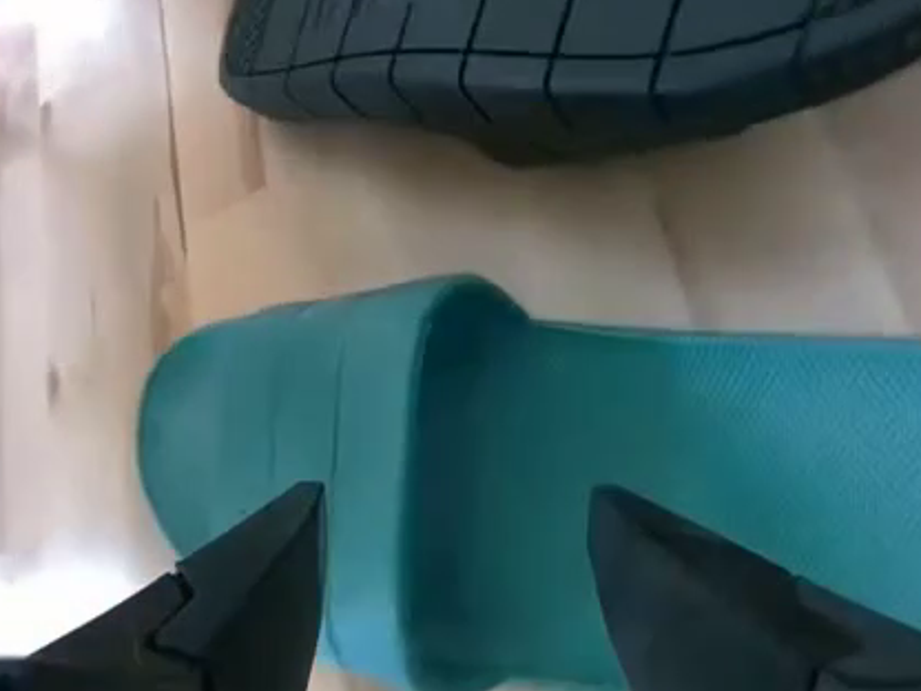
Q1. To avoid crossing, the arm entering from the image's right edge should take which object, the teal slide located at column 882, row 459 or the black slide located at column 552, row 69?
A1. the teal slide

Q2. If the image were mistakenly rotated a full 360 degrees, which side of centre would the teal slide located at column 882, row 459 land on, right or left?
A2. right

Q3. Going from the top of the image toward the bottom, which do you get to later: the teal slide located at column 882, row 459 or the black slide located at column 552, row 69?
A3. the teal slide

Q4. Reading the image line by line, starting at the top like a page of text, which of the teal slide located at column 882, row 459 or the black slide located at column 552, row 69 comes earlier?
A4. the black slide

